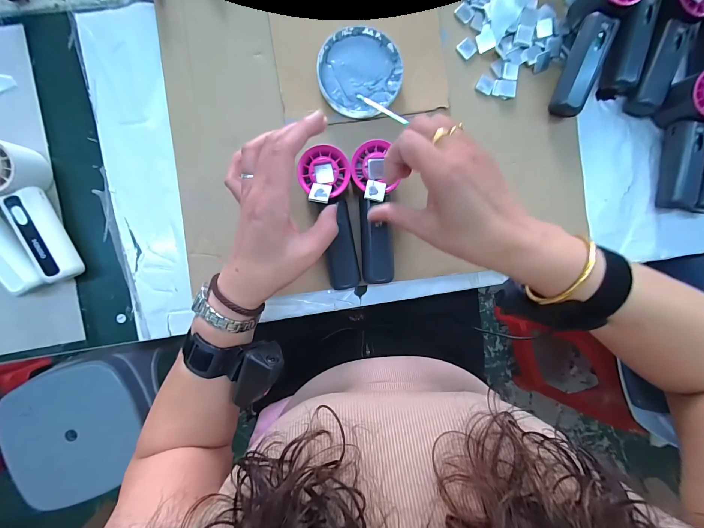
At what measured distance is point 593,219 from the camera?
0.391 meters

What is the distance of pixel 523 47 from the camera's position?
0.381 meters

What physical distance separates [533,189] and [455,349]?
0.987 ft

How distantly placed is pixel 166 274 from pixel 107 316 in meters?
0.087

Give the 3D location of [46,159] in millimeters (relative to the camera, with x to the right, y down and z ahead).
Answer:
(-360, -124, 355)

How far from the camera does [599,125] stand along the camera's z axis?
0.391 m

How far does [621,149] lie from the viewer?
0.392 m

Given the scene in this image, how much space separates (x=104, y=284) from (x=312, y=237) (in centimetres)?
28.5

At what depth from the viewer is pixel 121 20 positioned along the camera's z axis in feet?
1.184

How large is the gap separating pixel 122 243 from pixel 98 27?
25.9cm

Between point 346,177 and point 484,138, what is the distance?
198mm

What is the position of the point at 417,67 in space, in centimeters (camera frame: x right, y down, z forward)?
(8.2, -24.6, 37.5)

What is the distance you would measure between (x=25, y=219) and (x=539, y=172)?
603 mm

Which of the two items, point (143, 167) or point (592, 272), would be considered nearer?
point (592, 272)

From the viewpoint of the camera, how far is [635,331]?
26.0 centimetres

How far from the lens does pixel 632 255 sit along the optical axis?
1.280 ft

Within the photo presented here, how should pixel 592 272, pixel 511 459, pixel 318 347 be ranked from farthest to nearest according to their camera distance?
pixel 318 347 > pixel 592 272 > pixel 511 459

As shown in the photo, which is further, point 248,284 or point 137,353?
point 137,353

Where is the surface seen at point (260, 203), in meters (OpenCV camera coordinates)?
(-0.073, -0.048, 0.240)

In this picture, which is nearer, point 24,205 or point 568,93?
point 24,205

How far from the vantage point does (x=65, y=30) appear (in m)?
0.357

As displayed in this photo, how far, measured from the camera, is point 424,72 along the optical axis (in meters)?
0.377

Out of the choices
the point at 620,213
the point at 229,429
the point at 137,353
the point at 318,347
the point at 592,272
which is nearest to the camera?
the point at 592,272
